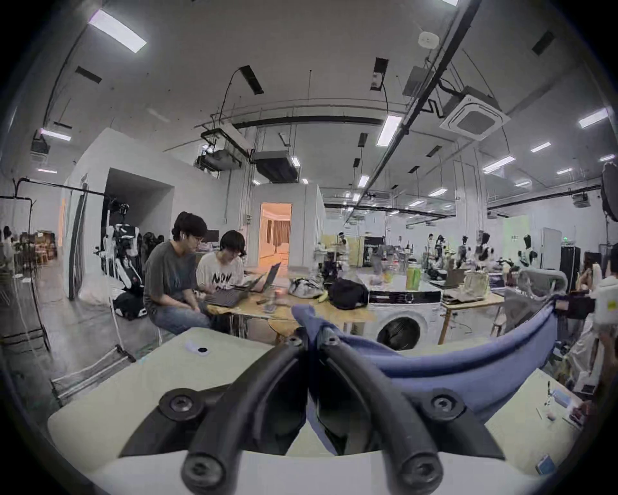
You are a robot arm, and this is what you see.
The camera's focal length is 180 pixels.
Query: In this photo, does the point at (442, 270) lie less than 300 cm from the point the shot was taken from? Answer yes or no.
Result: no
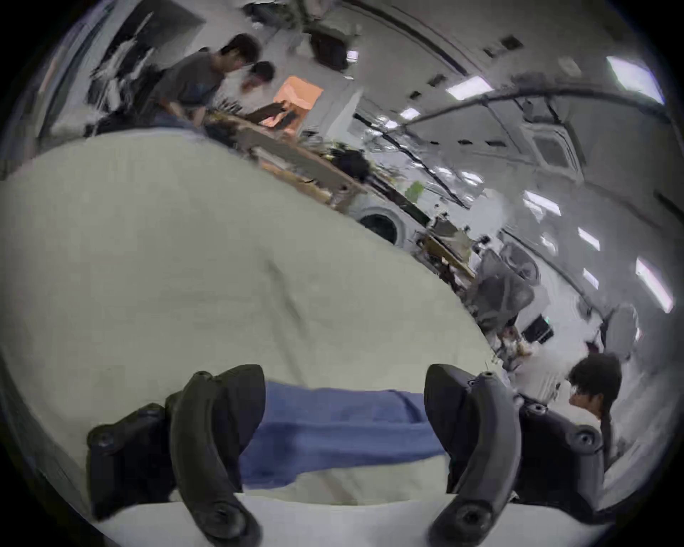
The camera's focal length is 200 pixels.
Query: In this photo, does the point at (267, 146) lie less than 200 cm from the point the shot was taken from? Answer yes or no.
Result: yes
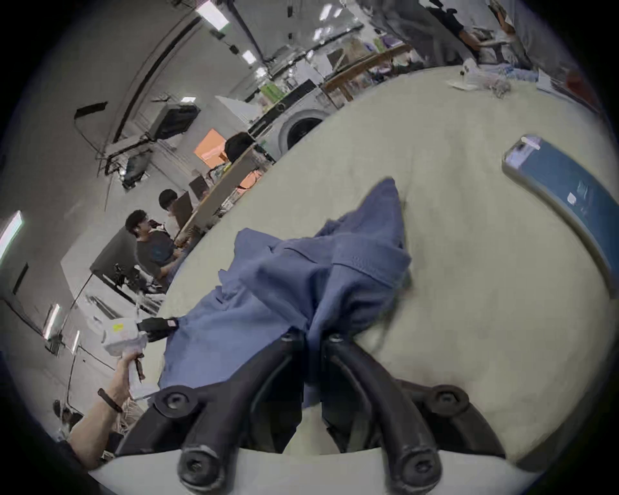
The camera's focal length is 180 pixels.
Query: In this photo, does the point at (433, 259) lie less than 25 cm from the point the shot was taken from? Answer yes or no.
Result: yes
